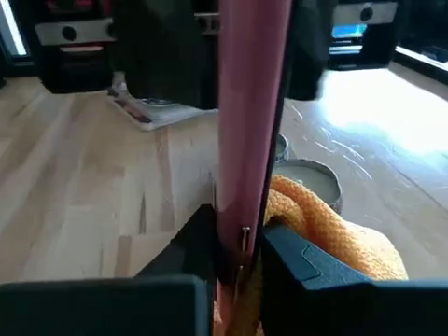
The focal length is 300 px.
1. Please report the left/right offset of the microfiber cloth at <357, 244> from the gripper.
1.4 inches to the right
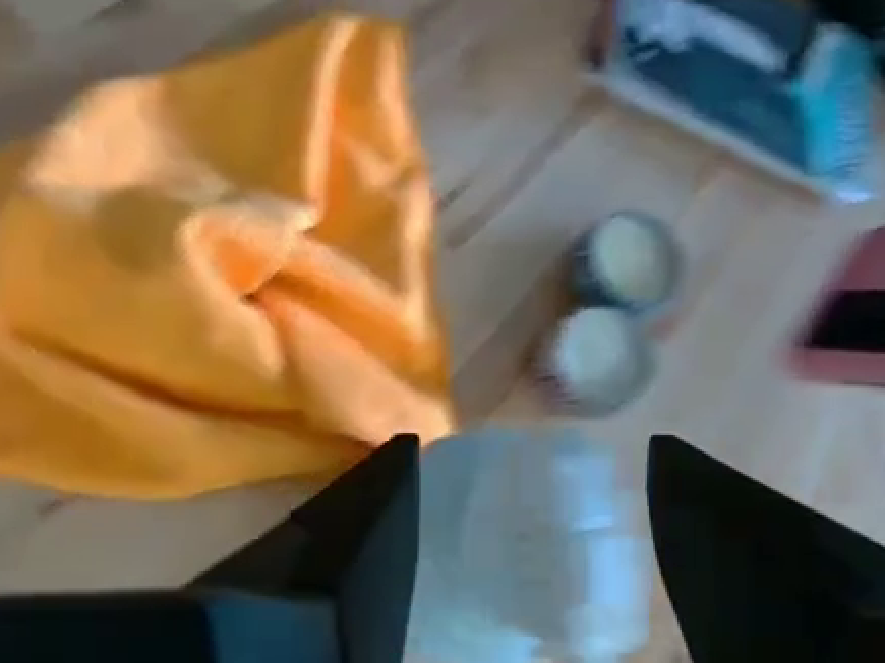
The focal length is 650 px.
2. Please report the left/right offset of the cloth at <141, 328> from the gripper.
5.7 inches to the left
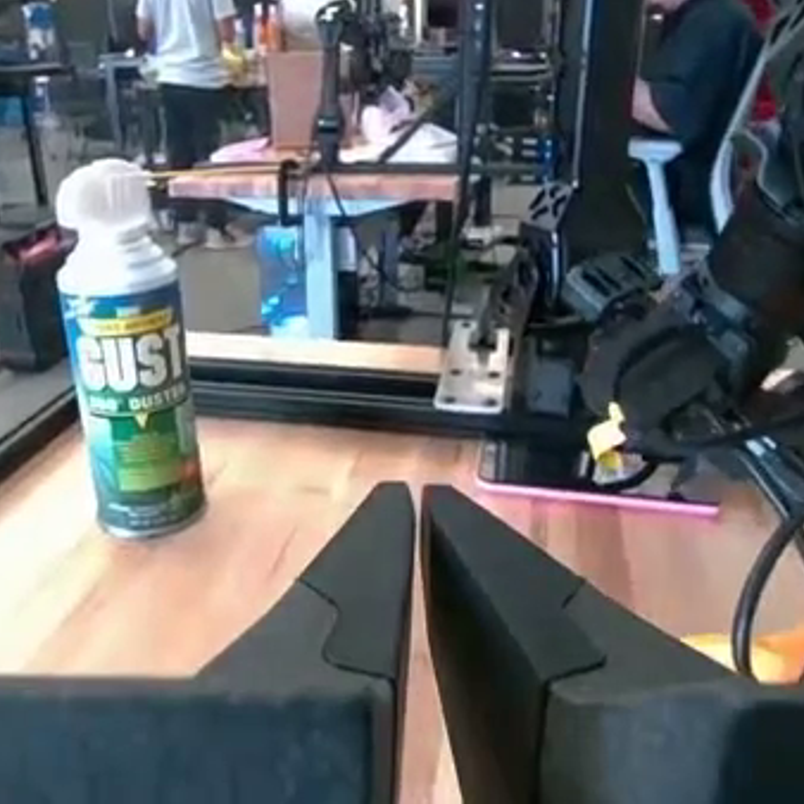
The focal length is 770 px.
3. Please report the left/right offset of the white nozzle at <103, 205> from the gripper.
5.3 inches to the left
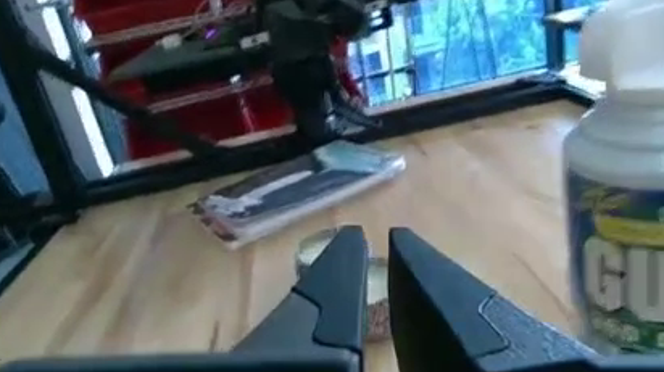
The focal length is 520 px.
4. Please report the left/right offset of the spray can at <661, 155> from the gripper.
3.9 inches to the right
